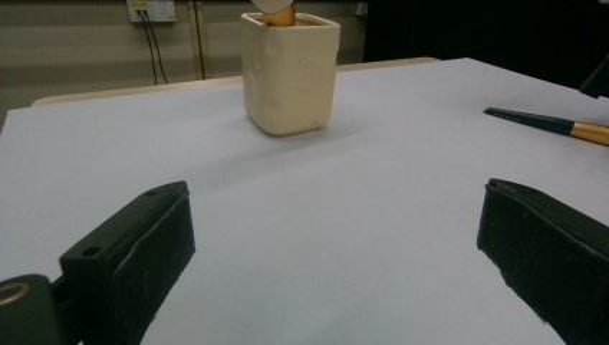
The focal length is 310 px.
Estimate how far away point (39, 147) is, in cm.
28.8
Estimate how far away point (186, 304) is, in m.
0.168
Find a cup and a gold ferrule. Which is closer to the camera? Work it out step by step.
Cup: at (287, 56), depth: about 28.0 cm
Gold ferrule: at (591, 132), depth: about 36.3 cm
Comparison: 28.0 < 36.3
Closer to the camera: cup
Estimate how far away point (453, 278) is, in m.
0.193
